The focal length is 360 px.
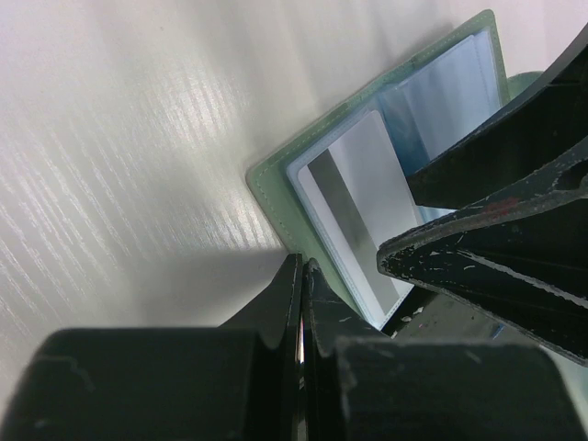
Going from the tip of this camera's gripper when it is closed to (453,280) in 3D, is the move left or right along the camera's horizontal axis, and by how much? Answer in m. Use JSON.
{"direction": "right", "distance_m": 0.057}

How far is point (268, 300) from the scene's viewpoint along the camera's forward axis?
0.317ft

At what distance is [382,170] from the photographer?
0.165 meters

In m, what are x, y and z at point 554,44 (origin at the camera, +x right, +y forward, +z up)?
(0.190, 0.263, 0.131)

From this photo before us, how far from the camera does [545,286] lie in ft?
0.368

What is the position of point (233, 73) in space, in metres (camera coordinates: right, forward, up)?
(-0.023, 0.129, 0.053)

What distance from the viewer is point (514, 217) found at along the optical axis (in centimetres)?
10.1

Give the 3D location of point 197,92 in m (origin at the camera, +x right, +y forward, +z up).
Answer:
(-0.035, 0.122, 0.044)

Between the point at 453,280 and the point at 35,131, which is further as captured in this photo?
the point at 453,280

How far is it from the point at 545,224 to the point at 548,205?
0.014m

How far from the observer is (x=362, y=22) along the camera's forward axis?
0.159m

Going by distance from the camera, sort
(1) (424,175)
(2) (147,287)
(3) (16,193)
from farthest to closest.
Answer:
(1) (424,175) > (2) (147,287) > (3) (16,193)

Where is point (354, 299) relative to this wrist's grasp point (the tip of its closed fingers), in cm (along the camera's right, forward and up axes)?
(2.5, 1.7, -1.7)

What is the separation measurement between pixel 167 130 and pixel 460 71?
14.9cm

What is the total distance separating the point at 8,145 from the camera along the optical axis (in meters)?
0.096

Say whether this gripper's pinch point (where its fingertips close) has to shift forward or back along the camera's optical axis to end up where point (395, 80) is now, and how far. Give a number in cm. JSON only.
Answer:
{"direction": "forward", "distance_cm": 2.0}

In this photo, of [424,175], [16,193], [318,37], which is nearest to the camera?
[16,193]

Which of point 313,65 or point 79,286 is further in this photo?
point 313,65

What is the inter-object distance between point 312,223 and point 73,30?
0.335ft

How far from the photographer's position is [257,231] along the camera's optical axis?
141 mm

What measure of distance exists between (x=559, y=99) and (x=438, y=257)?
0.236ft

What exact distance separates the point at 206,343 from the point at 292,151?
0.385 ft

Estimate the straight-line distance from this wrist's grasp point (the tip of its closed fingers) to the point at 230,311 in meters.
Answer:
0.033

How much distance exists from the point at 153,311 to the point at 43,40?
0.087 metres

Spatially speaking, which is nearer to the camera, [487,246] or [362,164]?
[487,246]

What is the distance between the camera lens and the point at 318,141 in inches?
5.84

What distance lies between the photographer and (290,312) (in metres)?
0.088
